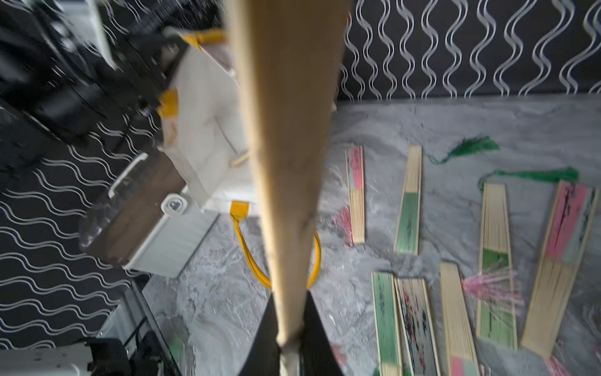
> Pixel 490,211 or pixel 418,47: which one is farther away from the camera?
Pixel 418,47 sits farther back.
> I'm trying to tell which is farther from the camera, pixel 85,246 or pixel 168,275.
I think pixel 168,275.
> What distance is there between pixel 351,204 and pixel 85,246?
Roughly 53.9 centimetres.
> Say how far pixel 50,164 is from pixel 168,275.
About 36.1 centimetres.
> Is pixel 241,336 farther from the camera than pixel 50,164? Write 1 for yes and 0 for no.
0
